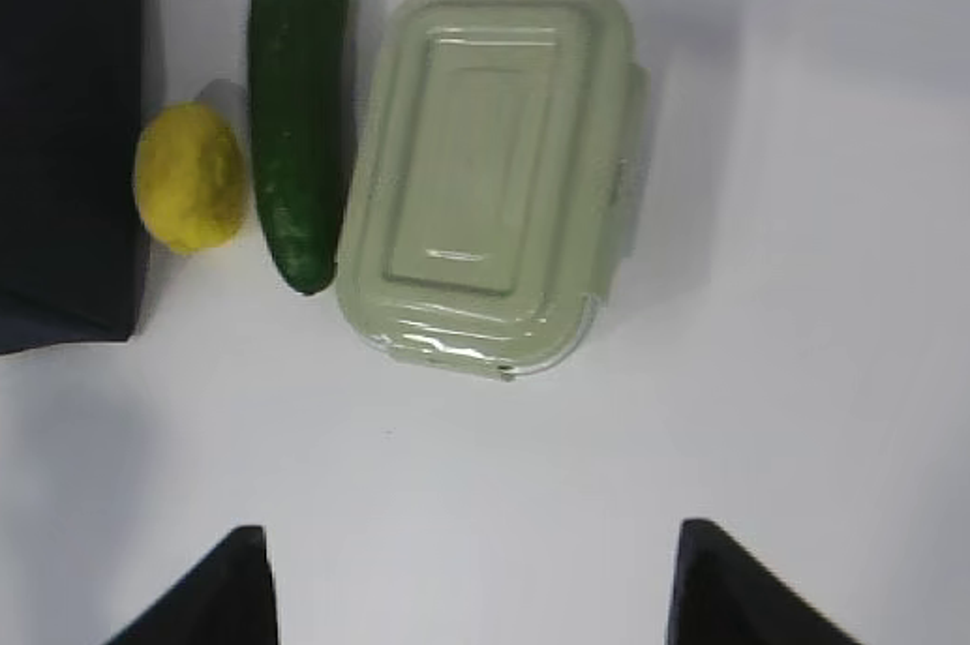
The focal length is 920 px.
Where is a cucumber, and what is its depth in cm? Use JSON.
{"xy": [297, 117], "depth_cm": 39.4}
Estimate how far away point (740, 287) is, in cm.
35.5
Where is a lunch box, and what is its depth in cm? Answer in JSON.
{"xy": [490, 164], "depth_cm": 33.2}
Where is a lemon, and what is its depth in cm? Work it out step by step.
Position in the image: (194, 175)
Edge pixels: (190, 102), (190, 254)
Size in pixels = 254 - 102 = 152 px
True size: about 6.9 cm
Depth = focal length * true size / size in pixels = 920 * 6.9 / 152 = 41.8 cm
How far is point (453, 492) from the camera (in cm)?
39.2
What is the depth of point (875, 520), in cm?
32.9
